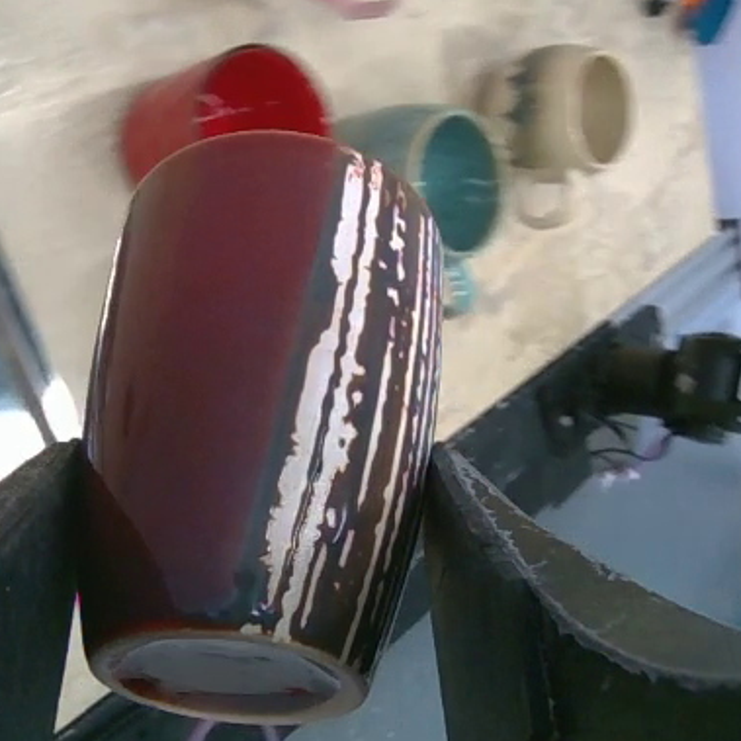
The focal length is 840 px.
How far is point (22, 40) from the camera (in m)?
0.428
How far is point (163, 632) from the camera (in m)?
0.108
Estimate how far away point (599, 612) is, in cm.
7.8
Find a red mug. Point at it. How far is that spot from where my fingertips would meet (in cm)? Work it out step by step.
Where the fingertips would meet: pixel (253, 468), depth ≈ 14.8 cm
Red mug: pixel (247, 88), depth ≈ 44.6 cm
Ahead = object depth - fingertip depth = 44.6 - 14.8 = 29.8 cm
Right of the fingertips ≈ -1.9 cm
Down from the fingertips ≈ -15.2 cm
Straight-line distance = sqrt(ahead^2 + right^2 + down^2) = sqrt(29.8^2 + (-1.9)^2 + (-15.2)^2) = 33.5 cm
